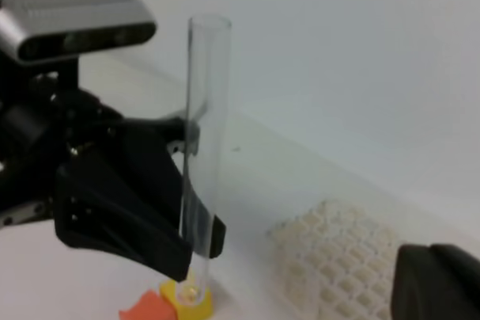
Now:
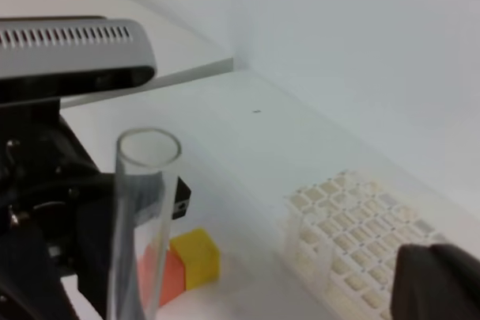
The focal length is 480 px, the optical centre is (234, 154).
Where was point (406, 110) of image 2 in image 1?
[377, 134]
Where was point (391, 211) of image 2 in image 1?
[373, 236]
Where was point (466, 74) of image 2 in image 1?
[428, 95]
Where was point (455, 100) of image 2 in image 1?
[421, 122]
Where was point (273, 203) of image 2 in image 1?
[259, 238]
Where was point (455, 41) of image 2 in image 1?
[414, 66]
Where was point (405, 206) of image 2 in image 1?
[385, 229]
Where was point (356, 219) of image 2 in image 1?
[340, 247]
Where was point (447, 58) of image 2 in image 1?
[409, 82]
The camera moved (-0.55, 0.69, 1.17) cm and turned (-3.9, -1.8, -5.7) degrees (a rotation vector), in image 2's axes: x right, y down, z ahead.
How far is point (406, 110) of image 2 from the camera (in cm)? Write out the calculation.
Same point in image 1: (377, 134)
Lens distortion: small
Without the rotation = (377, 134) rotated by (3.9, 1.8, 5.7) degrees = (397, 116)
Disparity in x = 397 - 406 = -9 px, too small to triangulate
Depth by eye: about 57.1 cm
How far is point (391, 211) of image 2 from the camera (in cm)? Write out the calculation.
Same point in image 1: (373, 236)
Lens distortion: small
Without the rotation = (373, 236) rotated by (3.9, 1.8, 5.7) degrees = (381, 217)
Disparity in x = 381 - 391 = -10 px
Pixels from centre = 381 - 234 = 147 px
Depth = (focal length * move right - pixels from centre * move ahead) / disparity = (480 * (-0.55) - 147 * 1.17) / (-10) = (-264 - 171.99) / (-10) = -435.99 / (-10) = 43.6 cm
